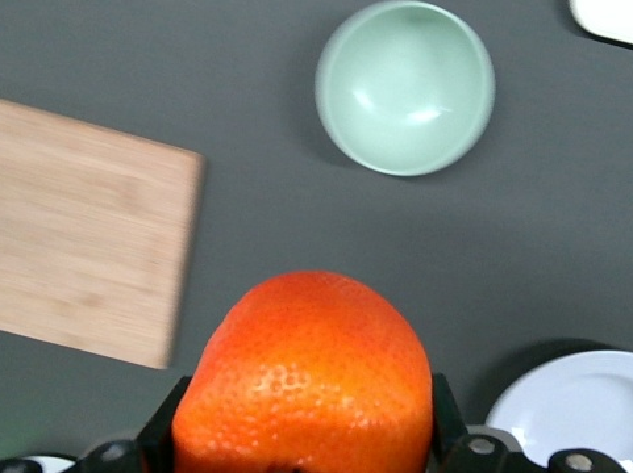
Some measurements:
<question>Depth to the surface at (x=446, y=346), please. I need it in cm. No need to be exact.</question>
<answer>~53 cm.</answer>
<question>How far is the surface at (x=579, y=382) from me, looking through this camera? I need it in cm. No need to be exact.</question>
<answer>~52 cm.</answer>
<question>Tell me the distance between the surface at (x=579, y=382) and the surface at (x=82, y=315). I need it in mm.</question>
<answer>~523 mm.</answer>
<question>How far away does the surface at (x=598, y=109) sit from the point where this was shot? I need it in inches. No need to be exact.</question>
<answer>~17 in.</answer>
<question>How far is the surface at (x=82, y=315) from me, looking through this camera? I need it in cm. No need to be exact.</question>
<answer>~54 cm.</answer>
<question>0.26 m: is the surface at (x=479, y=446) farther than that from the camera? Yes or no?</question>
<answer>No.</answer>
